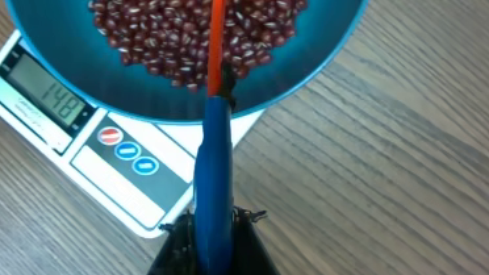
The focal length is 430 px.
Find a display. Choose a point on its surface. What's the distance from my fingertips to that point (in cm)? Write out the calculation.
Where the fingertips would meet: pixel (224, 239), depth ≈ 9.5 cm
Display: pixel (58, 101), depth ≈ 26.6 cm
Ahead = object depth − fingertip depth = 26.6 − 9.5 = 17.1 cm
Right of the fingertips ≈ -10.4 cm
Down from the fingertips ≈ -2.3 cm
Total distance = √(ahead² + right² + down²) = √(17.1² + (-10.4)² + (-2.3)²) = 20.1 cm
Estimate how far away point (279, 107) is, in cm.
27.6
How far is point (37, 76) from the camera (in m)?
0.266
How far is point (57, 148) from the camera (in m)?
0.266
